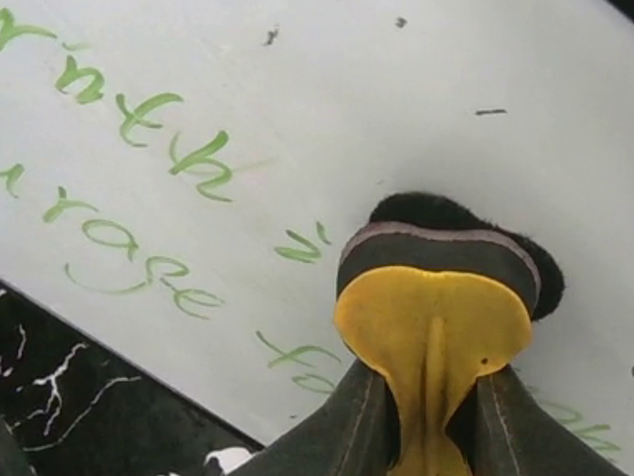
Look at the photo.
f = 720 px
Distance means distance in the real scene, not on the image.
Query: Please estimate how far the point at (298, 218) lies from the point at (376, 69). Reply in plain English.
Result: Close to 0.045 m.
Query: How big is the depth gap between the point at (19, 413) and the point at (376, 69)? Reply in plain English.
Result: Something like 0.206 m.
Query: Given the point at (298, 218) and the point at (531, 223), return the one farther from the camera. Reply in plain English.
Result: I'd go with the point at (298, 218).
